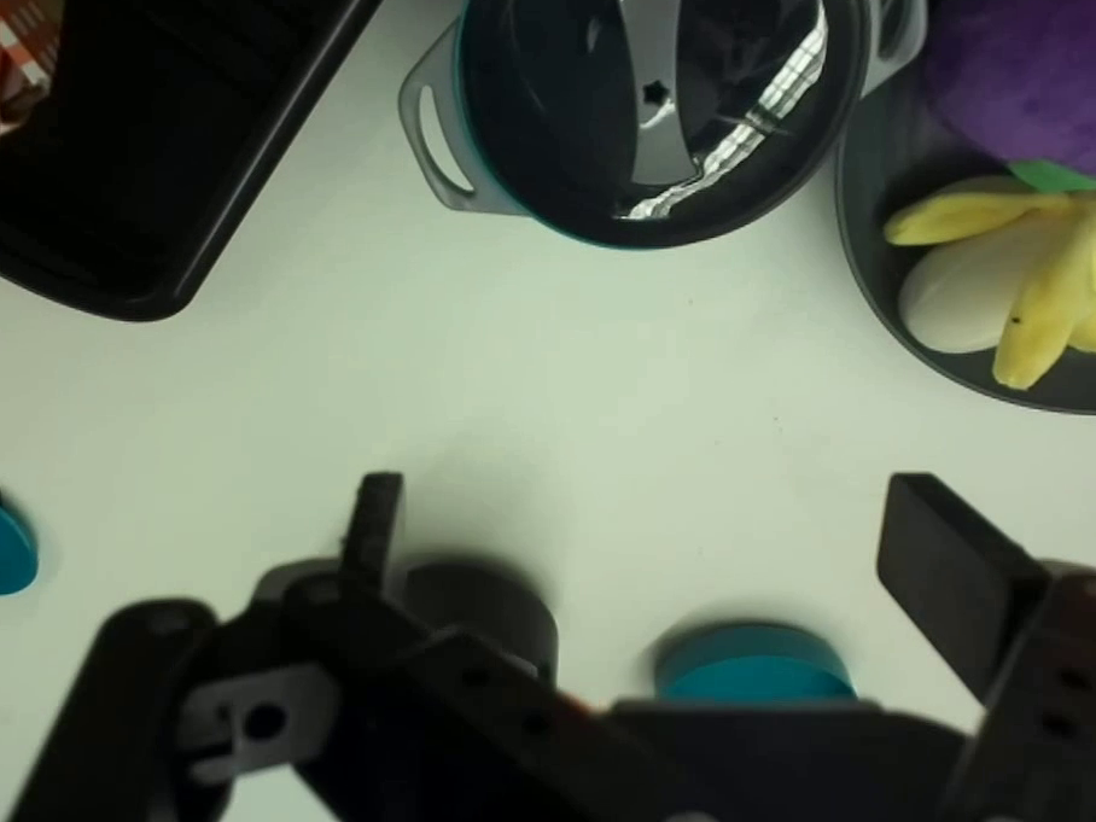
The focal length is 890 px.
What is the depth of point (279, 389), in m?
0.45
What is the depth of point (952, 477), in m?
0.44
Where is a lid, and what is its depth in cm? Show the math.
Position in the image: (554, 97)
Opposite edges: (461, 101), (855, 101)
Apparent size = 855 - 461 = 394 px
Physical size ~ 11.2 cm
Depth = focal length * physical size / apparent size = 890 * 11.2 / 394 = 25.3 cm
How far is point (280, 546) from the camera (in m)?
0.51
